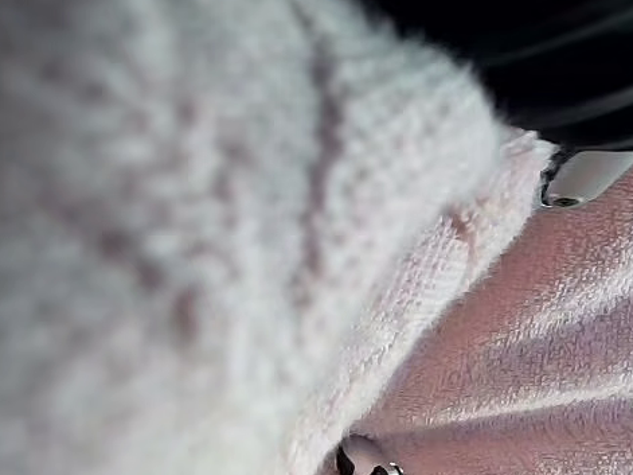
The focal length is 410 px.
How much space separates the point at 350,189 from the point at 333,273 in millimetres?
11

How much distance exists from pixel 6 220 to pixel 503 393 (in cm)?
10.0

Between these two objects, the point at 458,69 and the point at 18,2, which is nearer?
the point at 18,2

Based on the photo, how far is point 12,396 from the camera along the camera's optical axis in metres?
0.03

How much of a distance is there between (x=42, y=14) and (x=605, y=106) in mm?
73

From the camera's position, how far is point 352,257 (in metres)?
0.05

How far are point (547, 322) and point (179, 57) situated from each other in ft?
0.30

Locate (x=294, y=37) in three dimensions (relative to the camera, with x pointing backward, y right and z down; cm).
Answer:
(-4.4, -0.2, -2.2)

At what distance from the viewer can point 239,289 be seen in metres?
0.04

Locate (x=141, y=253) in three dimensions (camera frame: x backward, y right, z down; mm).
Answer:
(-41, -16, 1)

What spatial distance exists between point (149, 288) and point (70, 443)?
1.4cm

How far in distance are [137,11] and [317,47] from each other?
0.02m

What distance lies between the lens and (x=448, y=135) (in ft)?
0.18

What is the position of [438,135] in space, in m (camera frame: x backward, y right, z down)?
(-0.055, 0.017, -0.015)

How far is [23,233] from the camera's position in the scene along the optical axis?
0.04 meters

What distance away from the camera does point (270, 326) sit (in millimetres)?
46

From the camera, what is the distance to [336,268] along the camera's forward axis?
50 millimetres

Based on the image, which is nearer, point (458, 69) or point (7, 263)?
point (7, 263)

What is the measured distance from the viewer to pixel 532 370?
9.3cm

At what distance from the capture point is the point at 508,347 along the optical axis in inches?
3.63
